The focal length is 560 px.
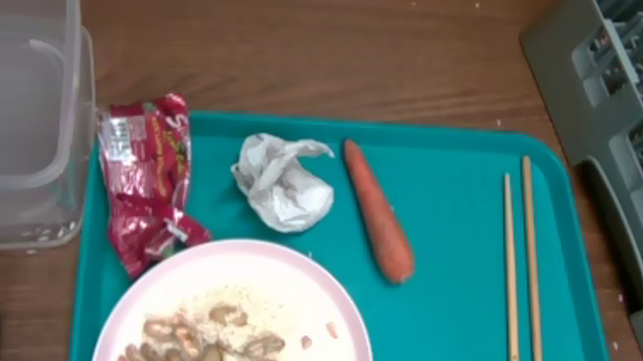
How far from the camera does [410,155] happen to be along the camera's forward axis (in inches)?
19.63

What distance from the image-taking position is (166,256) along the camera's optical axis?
0.41 meters

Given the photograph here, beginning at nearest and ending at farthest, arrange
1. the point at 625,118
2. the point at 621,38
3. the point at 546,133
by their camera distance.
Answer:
the point at 625,118 < the point at 546,133 < the point at 621,38

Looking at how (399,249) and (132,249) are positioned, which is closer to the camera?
(132,249)

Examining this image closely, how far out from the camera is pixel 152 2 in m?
0.52

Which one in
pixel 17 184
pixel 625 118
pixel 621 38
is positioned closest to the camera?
pixel 17 184

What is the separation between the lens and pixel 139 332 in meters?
0.39

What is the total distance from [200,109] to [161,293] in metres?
0.16

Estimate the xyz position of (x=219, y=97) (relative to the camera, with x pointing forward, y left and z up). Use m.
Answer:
(0.489, 0.085, 0.070)

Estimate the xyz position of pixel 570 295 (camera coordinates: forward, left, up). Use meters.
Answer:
(0.473, -0.225, -0.104)

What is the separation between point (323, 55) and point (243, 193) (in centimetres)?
16.2

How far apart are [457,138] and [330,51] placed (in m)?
0.15

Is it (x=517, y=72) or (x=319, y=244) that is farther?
(x=517, y=72)

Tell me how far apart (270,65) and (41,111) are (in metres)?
0.18

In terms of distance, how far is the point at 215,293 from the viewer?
404mm

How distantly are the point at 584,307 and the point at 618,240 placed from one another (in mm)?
78

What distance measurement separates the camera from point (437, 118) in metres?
0.53

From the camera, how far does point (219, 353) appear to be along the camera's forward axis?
1.254 ft

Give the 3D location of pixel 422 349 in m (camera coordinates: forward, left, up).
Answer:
(0.428, -0.080, -0.135)

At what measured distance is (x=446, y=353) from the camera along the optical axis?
0.43 m

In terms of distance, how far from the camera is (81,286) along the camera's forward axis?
390 mm

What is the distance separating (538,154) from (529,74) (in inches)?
4.07
